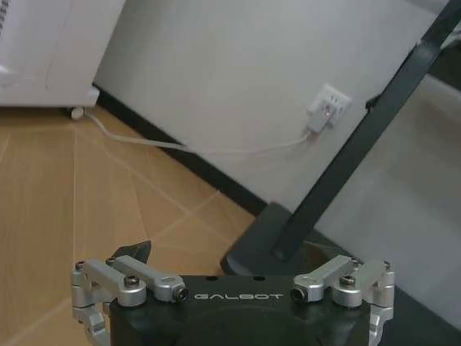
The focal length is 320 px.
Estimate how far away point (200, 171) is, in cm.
102.1
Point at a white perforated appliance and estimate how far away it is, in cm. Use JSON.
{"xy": [31, 33], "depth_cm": 62.6}
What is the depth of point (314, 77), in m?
0.864
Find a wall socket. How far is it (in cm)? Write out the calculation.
Position in the image: (332, 103)
Edges: (313, 130), (339, 91)
Span in pixels = √((339 - 313)² + (130 - 91)²) = 47 px
True span ≈ 12.5 cm
Distance = focal length × true span / span in pixels = 320 × 12.5 / 47 = 85.1 cm
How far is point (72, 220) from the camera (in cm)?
57.3
